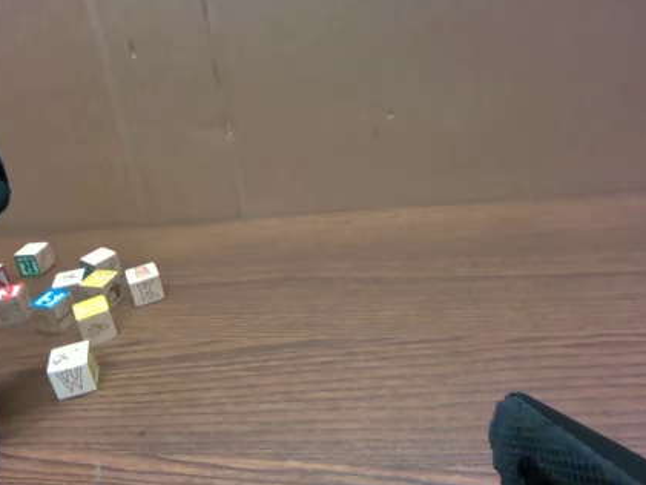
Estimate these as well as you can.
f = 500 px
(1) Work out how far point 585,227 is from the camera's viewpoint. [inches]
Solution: Around 21.3 inches.
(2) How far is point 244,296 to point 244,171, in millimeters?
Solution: Best guess: 207 millimeters.
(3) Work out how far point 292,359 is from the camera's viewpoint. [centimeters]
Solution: 39.2 centimeters or so.
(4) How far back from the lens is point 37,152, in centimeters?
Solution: About 63.5 centimeters from the camera.
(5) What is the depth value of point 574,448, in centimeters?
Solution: Estimated at 7.8 centimeters.
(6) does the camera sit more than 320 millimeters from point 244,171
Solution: Yes
